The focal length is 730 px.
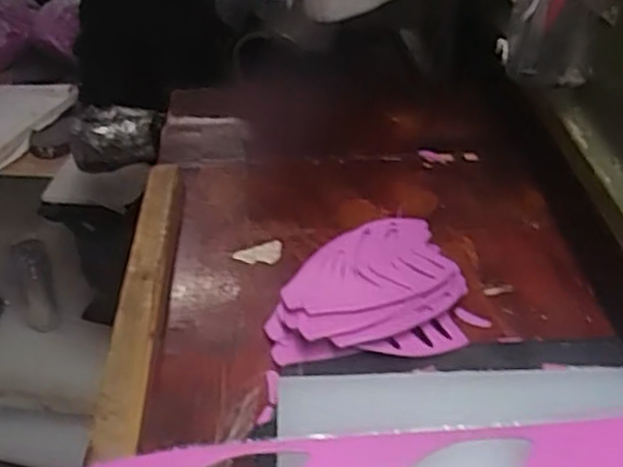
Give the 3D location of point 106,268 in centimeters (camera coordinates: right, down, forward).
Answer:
(-34.3, 5.9, 121.3)

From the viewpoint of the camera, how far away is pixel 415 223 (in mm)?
635

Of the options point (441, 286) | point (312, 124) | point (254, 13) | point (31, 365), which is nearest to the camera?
point (441, 286)

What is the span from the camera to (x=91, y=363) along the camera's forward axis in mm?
1426

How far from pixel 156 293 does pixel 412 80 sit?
0.673 meters

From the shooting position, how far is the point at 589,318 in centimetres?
59.6

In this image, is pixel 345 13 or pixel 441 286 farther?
pixel 345 13

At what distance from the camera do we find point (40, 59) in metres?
1.394

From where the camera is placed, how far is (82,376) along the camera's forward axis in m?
1.409

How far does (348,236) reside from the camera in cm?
62.5

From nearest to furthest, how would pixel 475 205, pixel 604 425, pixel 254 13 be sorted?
pixel 604 425 → pixel 475 205 → pixel 254 13

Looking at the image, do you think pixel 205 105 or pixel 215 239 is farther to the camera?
pixel 205 105

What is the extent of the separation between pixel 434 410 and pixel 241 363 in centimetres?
15.8

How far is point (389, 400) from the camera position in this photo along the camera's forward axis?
1.659ft

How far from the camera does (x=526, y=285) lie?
619 mm

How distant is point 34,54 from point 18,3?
16.9cm

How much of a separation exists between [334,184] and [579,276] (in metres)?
0.255

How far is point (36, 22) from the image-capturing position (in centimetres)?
142.5

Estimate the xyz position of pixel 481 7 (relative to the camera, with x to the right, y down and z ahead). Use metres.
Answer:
(0.243, -0.322, 1.031)

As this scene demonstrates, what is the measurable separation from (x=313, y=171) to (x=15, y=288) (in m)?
0.881

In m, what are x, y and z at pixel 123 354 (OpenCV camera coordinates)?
(-0.141, 0.091, 0.546)

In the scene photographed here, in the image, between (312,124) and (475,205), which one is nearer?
(475,205)

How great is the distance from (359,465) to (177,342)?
0.216m
